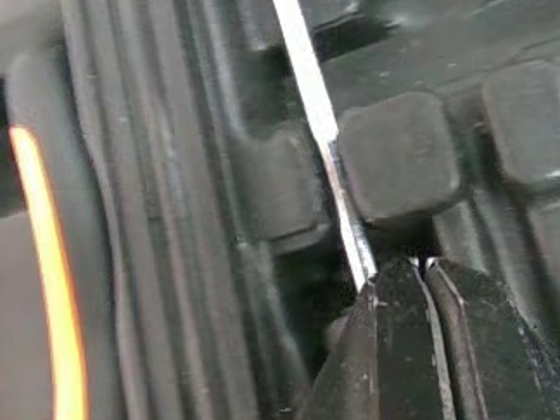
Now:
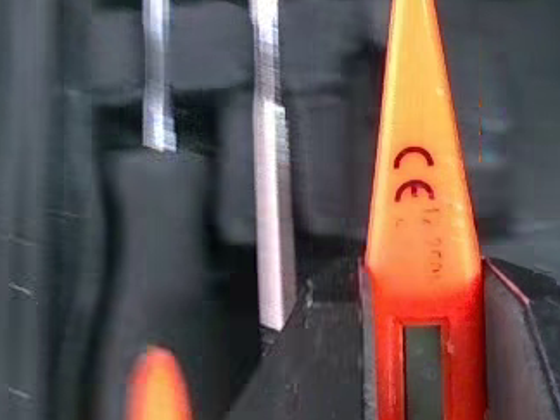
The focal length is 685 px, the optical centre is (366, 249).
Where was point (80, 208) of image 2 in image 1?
[291, 398]
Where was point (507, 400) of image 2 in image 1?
on the gripper
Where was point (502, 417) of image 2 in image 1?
on the gripper
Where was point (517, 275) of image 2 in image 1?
on the gripper
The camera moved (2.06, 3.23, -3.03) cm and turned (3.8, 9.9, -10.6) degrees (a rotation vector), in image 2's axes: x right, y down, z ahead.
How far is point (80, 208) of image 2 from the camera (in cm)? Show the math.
Match in image 1: (291, 398)
Lens distortion: small
Corrected for the turn = (291, 398) rotated by (-3.8, -9.9, 10.6) degrees = (134, 424)
Parallax in y = 424 - 208 = 216 px
Pixels from centre = 424 - 249 = 175 px
Depth = (focal length * move down - pixels from centre * move ahead) / parallax = (685 * 3.23 - 175 * (-3.03)) / 216 = (2212.55 - (-530.25)) / 216 = 2742.8 / 216 = 12.7 cm
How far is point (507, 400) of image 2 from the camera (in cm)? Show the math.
Match in image 1: it moves with the camera, so can't triangulate
Estimated depth ~ 7.9 cm
